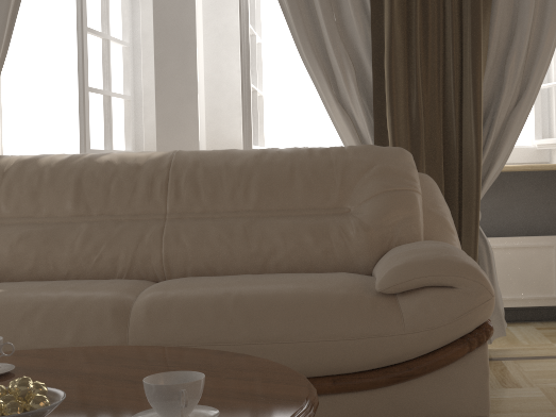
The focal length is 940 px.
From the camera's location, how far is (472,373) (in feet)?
8.94

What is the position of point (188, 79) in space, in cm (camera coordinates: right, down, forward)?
(-42, -61, 447)

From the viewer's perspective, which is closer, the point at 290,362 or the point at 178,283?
the point at 290,362

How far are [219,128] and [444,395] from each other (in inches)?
95.8

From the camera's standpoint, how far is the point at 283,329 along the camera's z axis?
8.91 ft

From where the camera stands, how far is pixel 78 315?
2.78 m

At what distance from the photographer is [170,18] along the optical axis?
4.46 metres

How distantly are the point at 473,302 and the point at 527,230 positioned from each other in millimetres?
2191

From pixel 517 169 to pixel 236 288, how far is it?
2.14m

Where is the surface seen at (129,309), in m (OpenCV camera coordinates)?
(-0.43, 0.29, 2.80)

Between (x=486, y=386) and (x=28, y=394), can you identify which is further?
(x=486, y=386)

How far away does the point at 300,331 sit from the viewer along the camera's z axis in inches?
107

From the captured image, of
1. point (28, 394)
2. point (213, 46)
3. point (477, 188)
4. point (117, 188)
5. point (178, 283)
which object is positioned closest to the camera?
point (28, 394)

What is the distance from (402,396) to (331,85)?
174 cm

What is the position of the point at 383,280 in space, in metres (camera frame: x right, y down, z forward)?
(0.31, 0.21, 2.74)

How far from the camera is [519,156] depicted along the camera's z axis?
483 centimetres

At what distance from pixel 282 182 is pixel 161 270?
514 millimetres

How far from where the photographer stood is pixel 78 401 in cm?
185

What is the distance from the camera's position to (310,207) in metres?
3.32

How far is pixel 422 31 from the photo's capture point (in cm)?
397

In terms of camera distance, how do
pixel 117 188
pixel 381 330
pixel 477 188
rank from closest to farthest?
pixel 381 330 → pixel 117 188 → pixel 477 188

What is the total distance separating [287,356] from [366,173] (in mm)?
876

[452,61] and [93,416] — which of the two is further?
[452,61]
